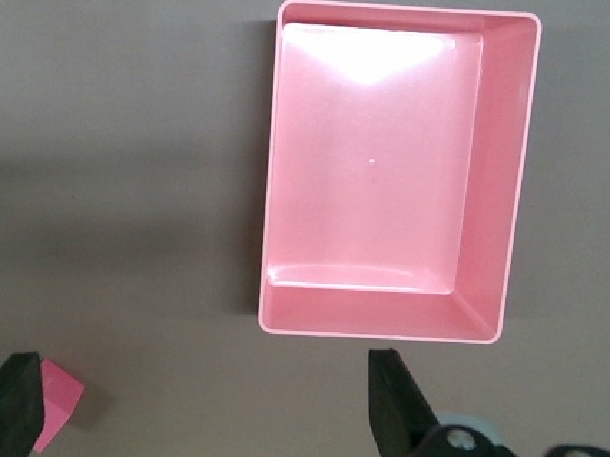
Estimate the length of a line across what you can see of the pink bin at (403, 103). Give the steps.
Real span ≈ 25.5 cm
Edges: (270, 164), (520, 180)
Apparent span = √((520 − 270)² + (180 − 164)²) = 251 px
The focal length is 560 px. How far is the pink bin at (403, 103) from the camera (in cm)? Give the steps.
Distance = focal length × real span ÷ apparent span = 560 × 25.5 ÷ 251 = 56.9 cm
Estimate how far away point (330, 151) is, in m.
0.620
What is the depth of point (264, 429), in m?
0.676
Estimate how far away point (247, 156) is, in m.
0.622
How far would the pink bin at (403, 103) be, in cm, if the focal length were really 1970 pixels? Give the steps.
Distance = focal length × real span ÷ apparent span = 1970 × 25.5 ÷ 251 = 200.1 cm
